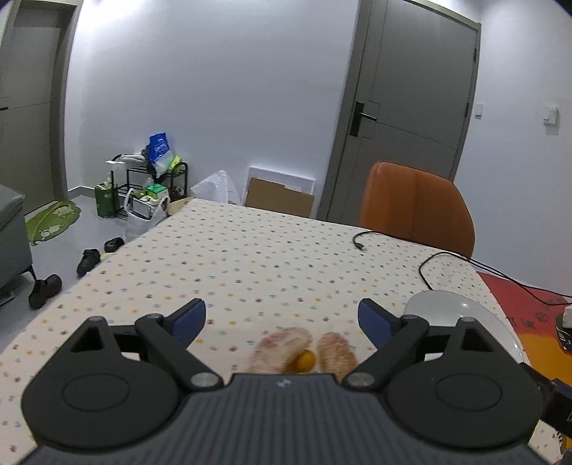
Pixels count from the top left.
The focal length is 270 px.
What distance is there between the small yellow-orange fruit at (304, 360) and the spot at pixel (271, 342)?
Approx. 3.7 centimetres.
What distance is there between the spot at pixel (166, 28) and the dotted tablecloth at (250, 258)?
Approx. 202.2 centimetres.
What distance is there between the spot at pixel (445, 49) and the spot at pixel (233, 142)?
Approx. 161.7 centimetres.
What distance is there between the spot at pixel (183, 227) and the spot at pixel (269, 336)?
Approx. 29.6 centimetres.
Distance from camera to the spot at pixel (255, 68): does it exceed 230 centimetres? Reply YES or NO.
NO.
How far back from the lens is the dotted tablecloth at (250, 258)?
Approx. 41.6 centimetres.
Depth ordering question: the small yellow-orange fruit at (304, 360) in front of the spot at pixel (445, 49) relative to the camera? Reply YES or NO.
YES.
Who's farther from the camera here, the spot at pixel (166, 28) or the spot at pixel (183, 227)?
The spot at pixel (166, 28).
